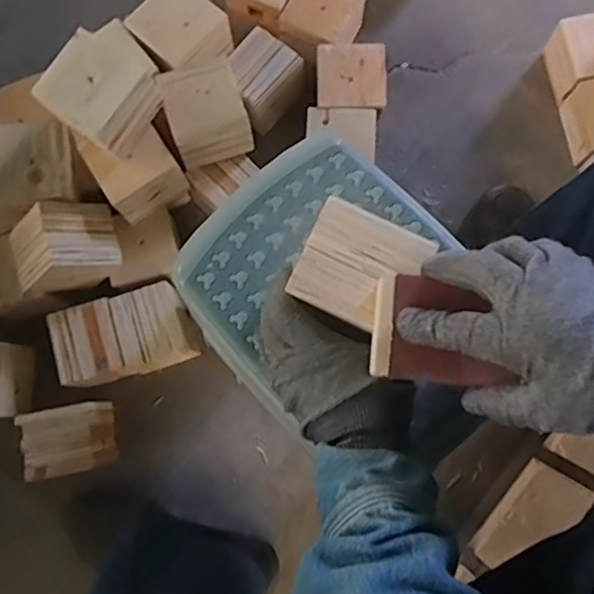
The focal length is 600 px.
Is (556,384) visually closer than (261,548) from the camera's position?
Yes

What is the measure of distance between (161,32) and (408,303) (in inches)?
21.82

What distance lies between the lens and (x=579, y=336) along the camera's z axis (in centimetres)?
34.0

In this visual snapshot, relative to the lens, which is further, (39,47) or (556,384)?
(39,47)

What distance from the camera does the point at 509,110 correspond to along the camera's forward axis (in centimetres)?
89.8

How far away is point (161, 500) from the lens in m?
0.881

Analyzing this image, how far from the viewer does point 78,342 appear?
0.790 metres

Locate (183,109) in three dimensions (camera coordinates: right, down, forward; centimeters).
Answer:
(-14.1, -23.3, 74.8)

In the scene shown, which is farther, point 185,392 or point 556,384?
point 185,392

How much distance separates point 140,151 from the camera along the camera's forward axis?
0.754 metres

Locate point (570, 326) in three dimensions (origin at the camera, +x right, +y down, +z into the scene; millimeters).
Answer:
(155, 17, 342)

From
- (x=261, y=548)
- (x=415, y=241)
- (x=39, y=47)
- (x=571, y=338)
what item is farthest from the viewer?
(x=39, y=47)

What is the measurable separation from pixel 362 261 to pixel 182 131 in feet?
1.258

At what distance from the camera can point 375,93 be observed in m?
0.830

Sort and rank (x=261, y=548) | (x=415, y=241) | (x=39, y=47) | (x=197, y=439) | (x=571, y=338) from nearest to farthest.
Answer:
(x=571, y=338) → (x=415, y=241) → (x=261, y=548) → (x=197, y=439) → (x=39, y=47)

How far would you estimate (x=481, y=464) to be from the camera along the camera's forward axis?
2.604 feet

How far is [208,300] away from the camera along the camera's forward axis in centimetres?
55.3

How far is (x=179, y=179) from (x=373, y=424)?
0.477m

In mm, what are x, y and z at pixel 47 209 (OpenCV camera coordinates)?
(-304, -107, 737)

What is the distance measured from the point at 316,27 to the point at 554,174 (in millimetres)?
403

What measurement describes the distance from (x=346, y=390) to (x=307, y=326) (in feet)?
0.191

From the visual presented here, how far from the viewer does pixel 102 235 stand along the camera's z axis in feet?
2.533

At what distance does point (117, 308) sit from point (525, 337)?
1.854 feet
